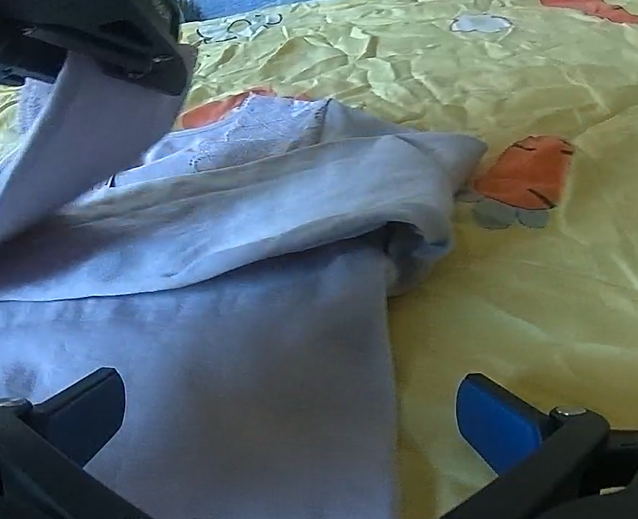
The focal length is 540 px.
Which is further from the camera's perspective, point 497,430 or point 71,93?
point 71,93

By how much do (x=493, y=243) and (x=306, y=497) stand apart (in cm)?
13.4

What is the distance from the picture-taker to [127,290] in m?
0.223

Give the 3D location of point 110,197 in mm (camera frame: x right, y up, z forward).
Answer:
(-117, 35, 292)

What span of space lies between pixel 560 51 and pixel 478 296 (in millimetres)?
319

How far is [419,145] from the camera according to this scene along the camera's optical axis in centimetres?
28.4

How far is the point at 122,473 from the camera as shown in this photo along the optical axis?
156mm

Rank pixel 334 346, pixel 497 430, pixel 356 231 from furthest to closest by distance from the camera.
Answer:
pixel 356 231 > pixel 334 346 > pixel 497 430

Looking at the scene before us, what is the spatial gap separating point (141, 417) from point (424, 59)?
14.31 inches

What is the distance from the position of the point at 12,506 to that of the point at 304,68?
442 mm

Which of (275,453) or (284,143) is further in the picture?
(284,143)

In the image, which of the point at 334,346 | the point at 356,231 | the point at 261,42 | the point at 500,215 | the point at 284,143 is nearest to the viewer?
the point at 334,346

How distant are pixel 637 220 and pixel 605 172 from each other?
0.042 meters

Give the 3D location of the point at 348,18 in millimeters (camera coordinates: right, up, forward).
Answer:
(35, 266, 568)

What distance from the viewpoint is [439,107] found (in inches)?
13.48

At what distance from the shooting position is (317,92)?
0.394 metres

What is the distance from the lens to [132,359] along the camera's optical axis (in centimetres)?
19.6

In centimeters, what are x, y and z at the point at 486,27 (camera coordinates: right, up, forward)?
(16.6, 22.5, 48.6)

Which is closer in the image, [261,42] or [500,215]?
[500,215]

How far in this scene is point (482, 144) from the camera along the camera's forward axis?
274 millimetres

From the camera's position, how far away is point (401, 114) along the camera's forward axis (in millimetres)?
341

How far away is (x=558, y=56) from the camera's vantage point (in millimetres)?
401

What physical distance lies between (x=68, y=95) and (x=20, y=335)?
0.360 ft
